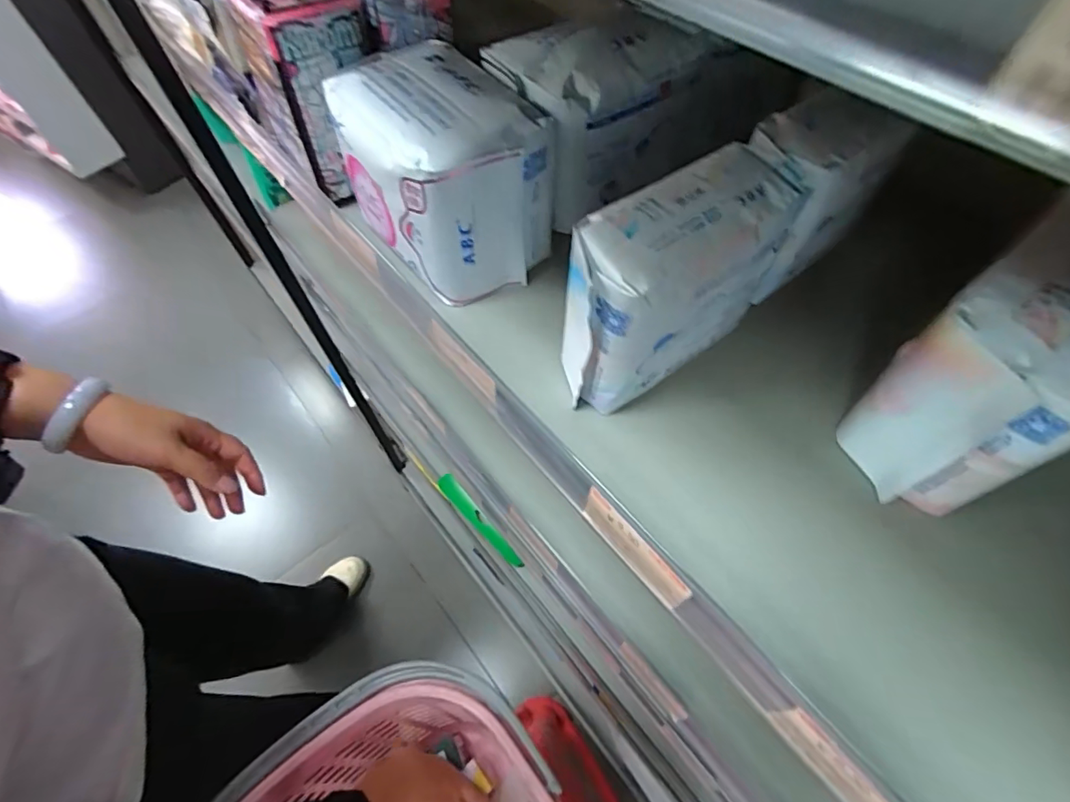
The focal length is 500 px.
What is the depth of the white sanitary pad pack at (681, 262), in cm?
22.1
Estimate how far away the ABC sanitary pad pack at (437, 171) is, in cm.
27.2
